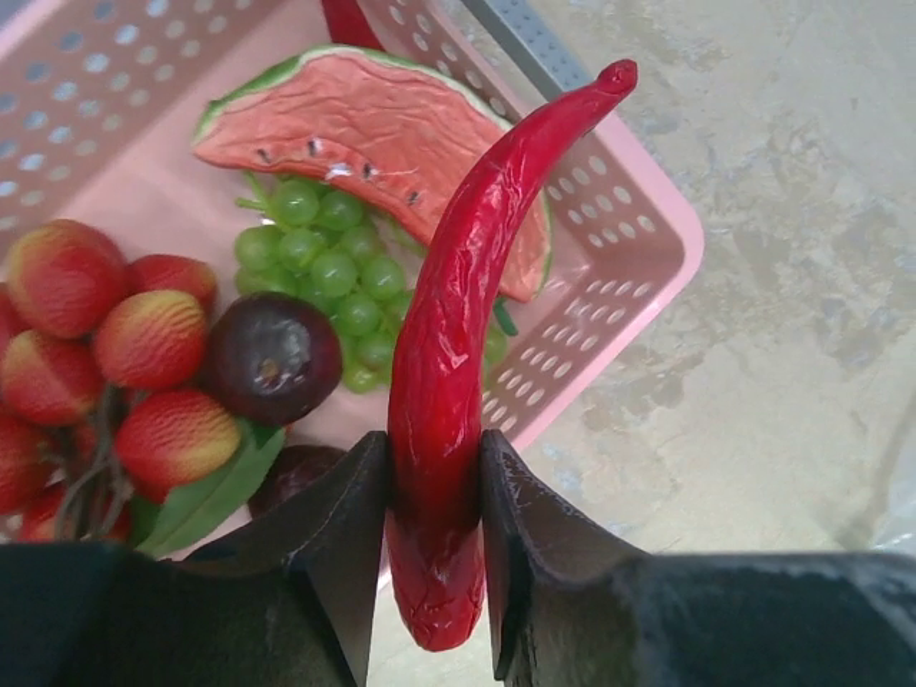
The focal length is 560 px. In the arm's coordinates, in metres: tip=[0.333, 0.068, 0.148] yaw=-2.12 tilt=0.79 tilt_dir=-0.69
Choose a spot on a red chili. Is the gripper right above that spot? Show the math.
Red chili: at (434, 404)
Going straight down, the gripper lands at: (434, 442)
Error right in the image ≈ -0.003 m
Error up in the image ≈ 0.014 m
Image right, in the arm's axes = (cos(yaw), sin(yaw)) = (cos(-2.12), sin(-2.12)) = (-0.522, -0.853)
Image up, in the arm's axes = (-sin(yaw), cos(yaw)) = (0.853, -0.522)
Move = error right × image right + error up × image up = -0.003 × (-0.522, -0.853) + 0.014 × (0.853, -0.522) = (0.014, -0.005) m
Target = tip + move = (0.333, 0.068) + (0.014, -0.005) = (0.347, 0.063) m
Distance to move = √(0.014² + (-0.005)²) = 0.015 m
Lined up (within 0.02 m)? 0.015 < 0.02, so yes
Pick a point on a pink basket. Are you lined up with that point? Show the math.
Pink basket: at (109, 82)
Going straight down, the gripper lands at: (434, 442)
Error right in the image ≈ -0.114 m
Error up in the image ≈ 0.120 m
Image right, in the arm's axes = (cos(yaw), sin(yaw)) = (cos(-2.12), sin(-2.12)) = (-0.522, -0.853)
Image up, in the arm's axes = (-sin(yaw), cos(yaw)) = (0.853, -0.522)
Move = error right × image right + error up × image up = -0.114 × (-0.522, -0.853) + 0.120 × (0.853, -0.522) = (0.162, 0.035) m
Target = tip + move = (0.333, 0.068) + (0.162, 0.035) = (0.495, 0.103) m
Distance to move = √(0.162² + 0.035²) = 0.166 m
Lined up (within 0.02 m)? 0.166 ≥ 0.02, so no
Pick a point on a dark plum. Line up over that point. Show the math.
Dark plum: at (275, 365)
Going straight down, the gripper lands at: (434, 442)
Error right in the image ≈ -0.052 m
Error up in the image ≈ 0.015 m
Image right, in the arm's axes = (cos(yaw), sin(yaw)) = (cos(-2.12), sin(-2.12)) = (-0.522, -0.853)
Image up, in the arm's axes = (-sin(yaw), cos(yaw)) = (0.853, -0.522)
Move = error right × image right + error up × image up = -0.052 × (-0.522, -0.853) + 0.015 × (0.853, -0.522) = (0.040, 0.037) m
Target = tip + move = (0.333, 0.068) + (0.040, 0.037) = (0.373, 0.105) m
Distance to move = √(0.040² + 0.037²) = 0.054 m
Lined up already (within 0.02 m)? 0.054 ≥ 0.02, so no
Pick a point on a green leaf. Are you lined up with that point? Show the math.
Green leaf: at (195, 508)
Going straight down, the gripper lands at: (434, 442)
Error right in the image ≈ -0.082 m
Error up in the image ≈ -0.038 m
Image right, in the arm's axes = (cos(yaw), sin(yaw)) = (cos(-2.12), sin(-2.12)) = (-0.522, -0.853)
Image up, in the arm's axes = (-sin(yaw), cos(yaw)) = (0.853, -0.522)
Move = error right × image right + error up × image up = -0.082 × (-0.522, -0.853) + (-0.038) × (0.853, -0.522) = (0.010, 0.090) m
Target = tip + move = (0.333, 0.068) + (0.010, 0.090) = (0.343, 0.158) m
Distance to move = √(0.010² + 0.090²) = 0.091 m
Lined up (within 0.02 m)? 0.091 ≥ 0.02, so no
